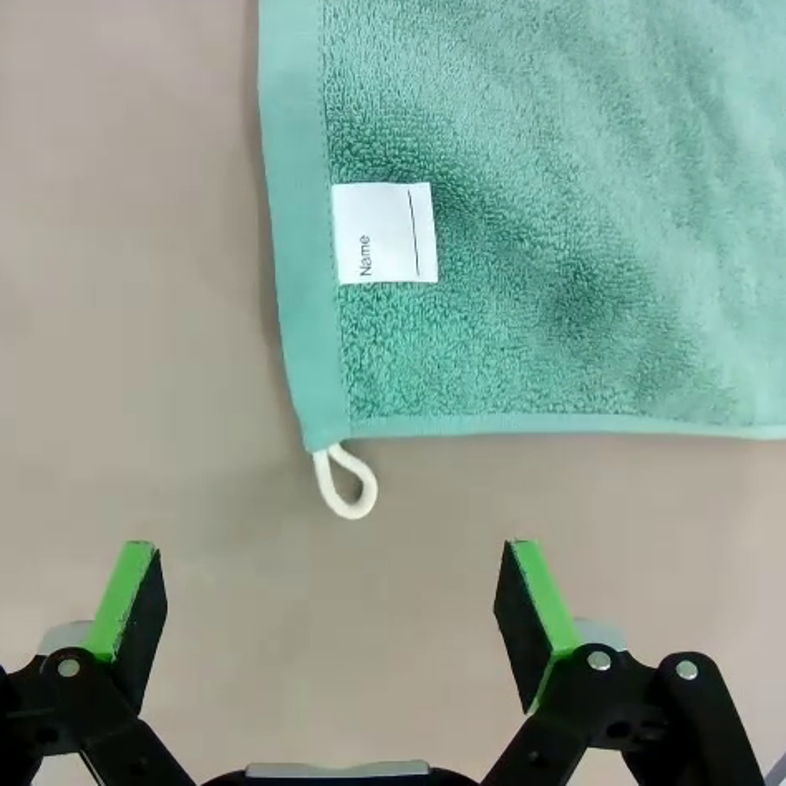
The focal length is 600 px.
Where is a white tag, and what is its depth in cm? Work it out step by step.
Pixel: (383, 234)
Edge pixels: (334, 234), (433, 232)
Span in the image = √((433 − 334)² + (234 − 232)²) = 99 px
Actual span ≈ 3.1 cm
Depth = focal length × actual span / span in the image = 600 × 3.1 / 99 = 18.8 cm
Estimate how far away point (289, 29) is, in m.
0.155
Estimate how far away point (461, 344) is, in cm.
19.2
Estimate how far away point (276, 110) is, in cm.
16.2
